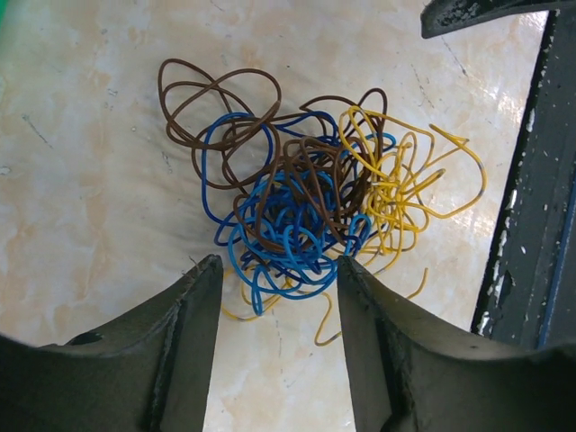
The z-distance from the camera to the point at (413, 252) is 25cm.
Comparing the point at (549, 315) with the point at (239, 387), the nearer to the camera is the point at (239, 387).
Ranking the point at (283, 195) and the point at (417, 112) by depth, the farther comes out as the point at (417, 112).
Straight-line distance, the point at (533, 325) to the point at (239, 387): 23cm.
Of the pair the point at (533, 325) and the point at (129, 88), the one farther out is the point at (533, 325).
